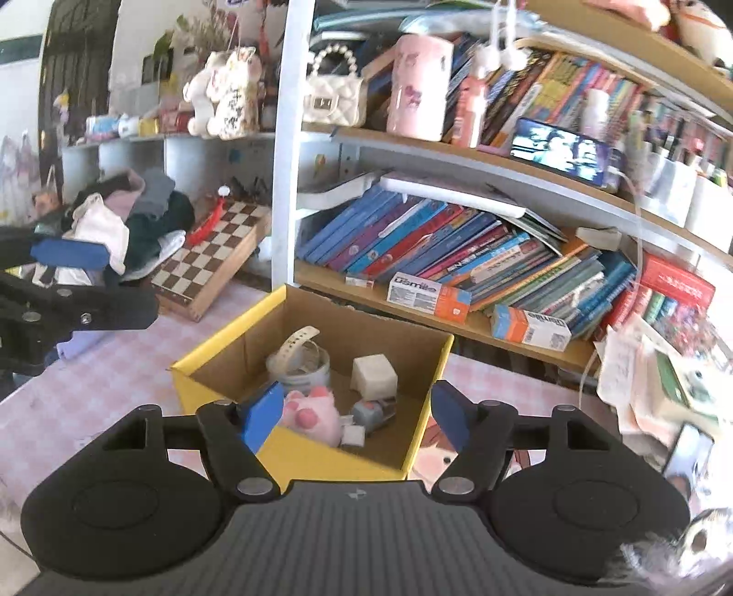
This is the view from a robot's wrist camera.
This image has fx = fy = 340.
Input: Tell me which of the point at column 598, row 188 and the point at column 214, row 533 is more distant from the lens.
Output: The point at column 598, row 188.
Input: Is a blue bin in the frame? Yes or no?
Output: No.
